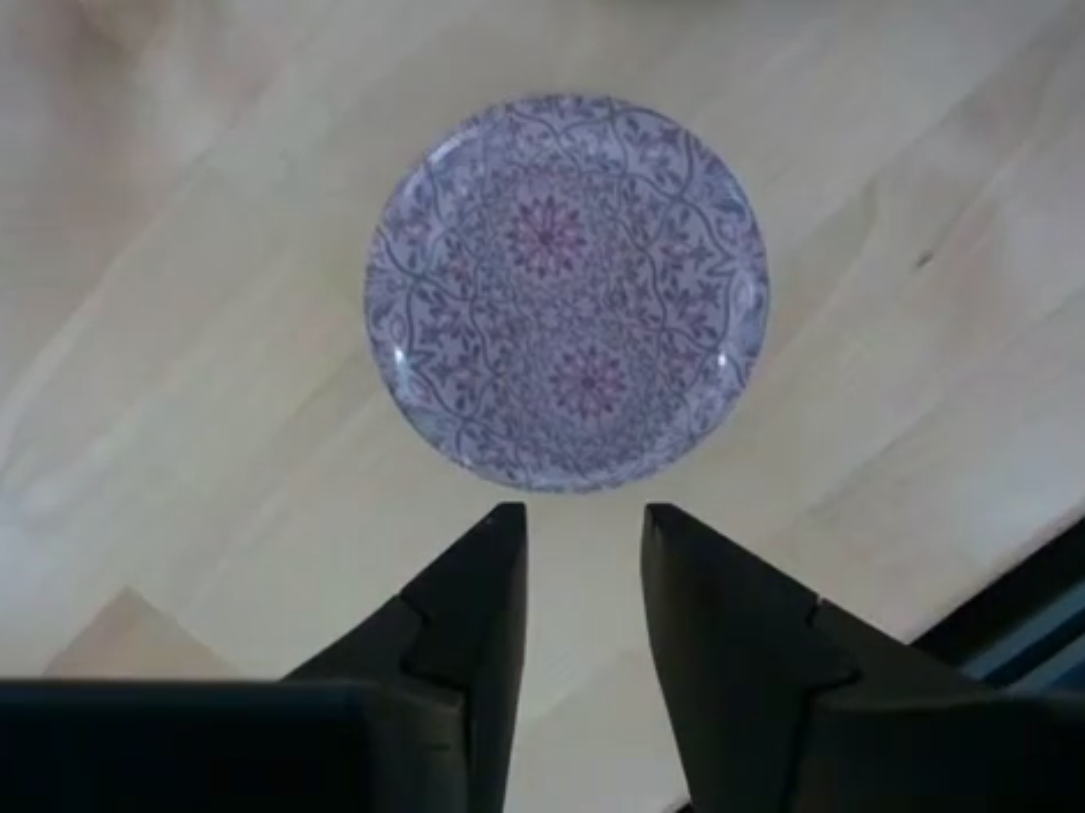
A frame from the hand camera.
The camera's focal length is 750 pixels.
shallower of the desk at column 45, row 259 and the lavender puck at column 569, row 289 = the lavender puck
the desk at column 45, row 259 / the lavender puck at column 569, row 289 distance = 11 centimeters
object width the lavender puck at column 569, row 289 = 6 centimeters
